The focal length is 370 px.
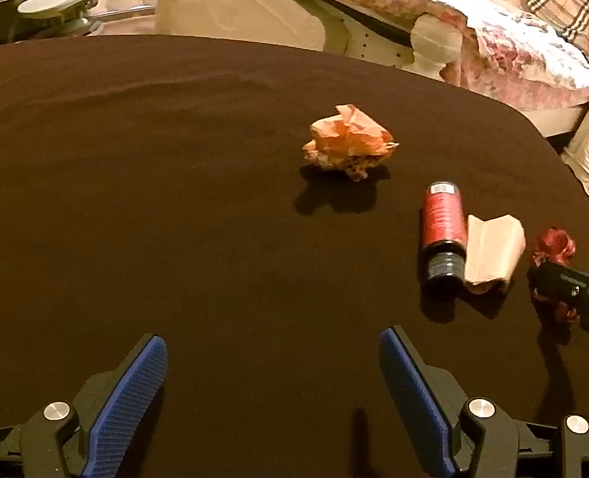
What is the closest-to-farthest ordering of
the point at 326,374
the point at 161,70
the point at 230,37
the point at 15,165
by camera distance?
the point at 326,374 → the point at 15,165 → the point at 161,70 → the point at 230,37

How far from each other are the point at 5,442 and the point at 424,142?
11.76 inches

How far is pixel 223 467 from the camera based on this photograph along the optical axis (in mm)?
105

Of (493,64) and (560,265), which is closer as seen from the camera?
(560,265)

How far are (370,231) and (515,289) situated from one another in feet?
0.31

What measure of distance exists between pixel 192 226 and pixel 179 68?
7.60 inches

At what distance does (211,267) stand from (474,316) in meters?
0.13

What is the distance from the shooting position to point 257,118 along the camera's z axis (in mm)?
246

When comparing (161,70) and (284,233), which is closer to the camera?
(284,233)

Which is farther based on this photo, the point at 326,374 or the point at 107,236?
the point at 107,236

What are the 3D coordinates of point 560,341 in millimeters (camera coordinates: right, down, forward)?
(153, 57, 161)

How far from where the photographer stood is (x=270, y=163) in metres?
0.21

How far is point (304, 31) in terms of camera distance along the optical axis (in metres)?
0.80

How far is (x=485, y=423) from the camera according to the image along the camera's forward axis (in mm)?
67

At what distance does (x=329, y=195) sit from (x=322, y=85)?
0.15 m

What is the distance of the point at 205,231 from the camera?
0.17 meters

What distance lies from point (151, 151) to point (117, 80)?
118 millimetres

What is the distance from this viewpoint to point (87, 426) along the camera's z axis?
6.5cm

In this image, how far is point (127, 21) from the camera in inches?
82.13

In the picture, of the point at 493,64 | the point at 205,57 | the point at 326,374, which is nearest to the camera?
the point at 326,374

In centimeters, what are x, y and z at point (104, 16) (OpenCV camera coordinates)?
(-130.9, -159.2, 196.1)

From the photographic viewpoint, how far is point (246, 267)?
0.16 metres

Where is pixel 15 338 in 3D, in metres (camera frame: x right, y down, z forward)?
(-0.116, 0.042, 0.115)
